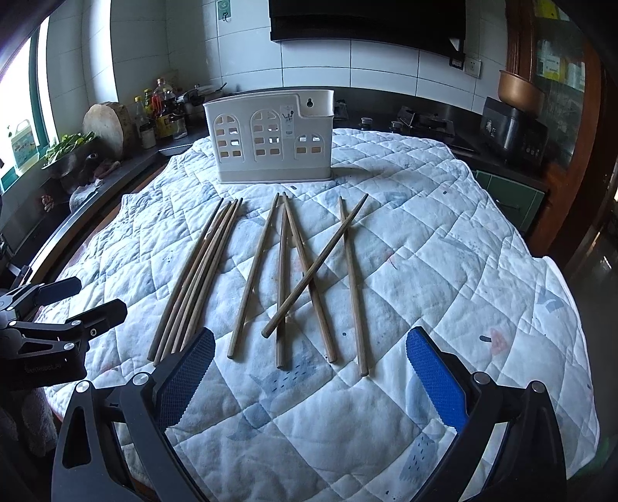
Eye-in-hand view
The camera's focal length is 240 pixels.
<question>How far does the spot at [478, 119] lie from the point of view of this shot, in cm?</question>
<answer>~83.4 centimetres.</answer>
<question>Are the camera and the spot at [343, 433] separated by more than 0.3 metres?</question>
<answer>No.</answer>
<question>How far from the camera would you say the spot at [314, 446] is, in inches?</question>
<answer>~4.8 inches.</answer>
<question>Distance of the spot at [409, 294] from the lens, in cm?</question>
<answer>~20.8 centimetres.</answer>
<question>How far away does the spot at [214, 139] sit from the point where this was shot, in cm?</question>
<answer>~31.6 centimetres.</answer>
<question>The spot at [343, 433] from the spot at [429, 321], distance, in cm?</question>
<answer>~12.0 centimetres.</answer>
